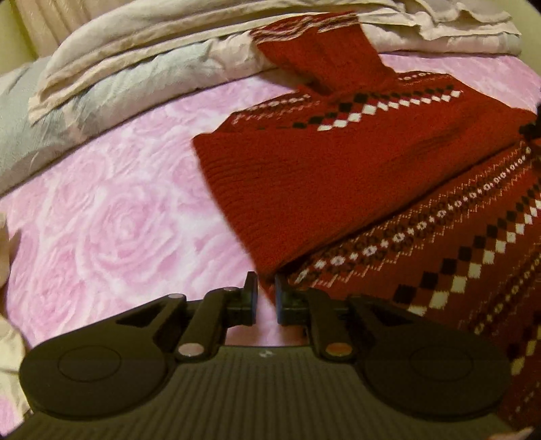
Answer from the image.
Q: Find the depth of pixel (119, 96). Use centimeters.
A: Approximately 31.8 cm
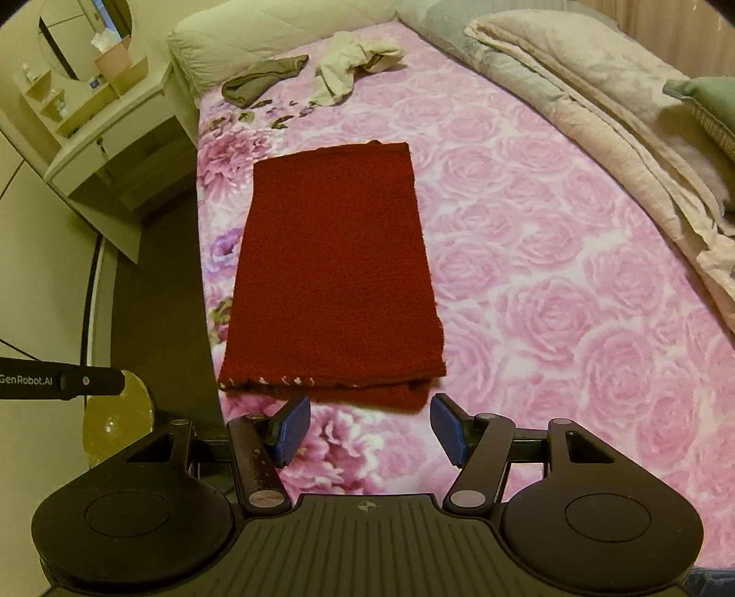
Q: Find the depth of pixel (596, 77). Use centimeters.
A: Approximately 41.8 cm
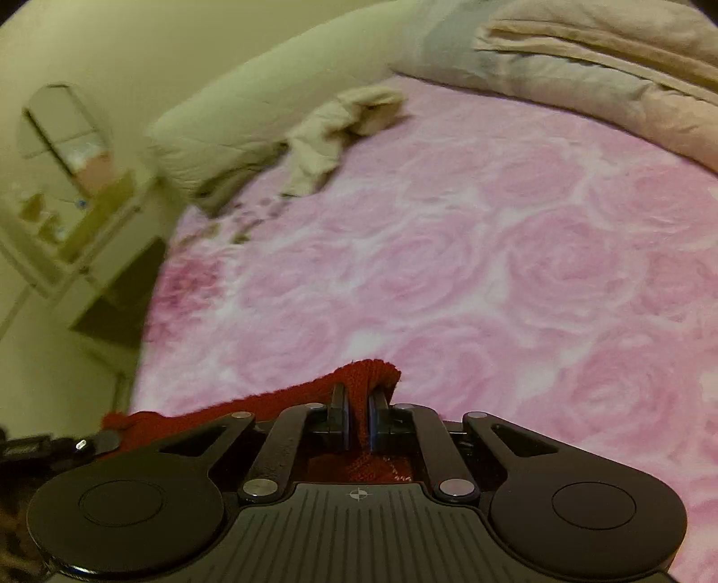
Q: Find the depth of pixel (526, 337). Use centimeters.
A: Approximately 20.6 cm
